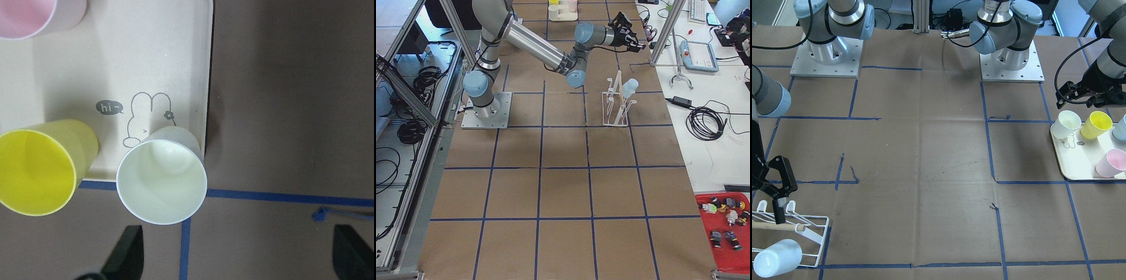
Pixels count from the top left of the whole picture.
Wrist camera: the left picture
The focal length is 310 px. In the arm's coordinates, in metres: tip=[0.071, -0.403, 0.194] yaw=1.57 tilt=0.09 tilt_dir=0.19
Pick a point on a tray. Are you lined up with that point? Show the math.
Tray: pixel (134, 59)
Where the gripper would land: (226, 138)
Error right in the picture ≈ -0.092 m
Error up in the picture ≈ 0.088 m
Picture right, in the arm's axes = (cos(yaw), sin(yaw)) = (cos(1.57), sin(1.57)) = (0.001, 1.000)
Picture up, in the arm's axes = (-sin(yaw), cos(yaw)) = (-1.000, 0.001)
Move = error right × picture right + error up × picture up = -0.092 × (0.001, 1.000) + 0.088 × (-1.000, 0.001) = (-0.088, -0.092) m
Goal = tip + move = (0.071, -0.403) + (-0.088, -0.092) = (-0.017, -0.495) m
Distance to move = √((-0.088)² + (-0.092)²) = 0.127 m
Lined up (within 0.02 m)? 0.127 ≥ 0.02, so no
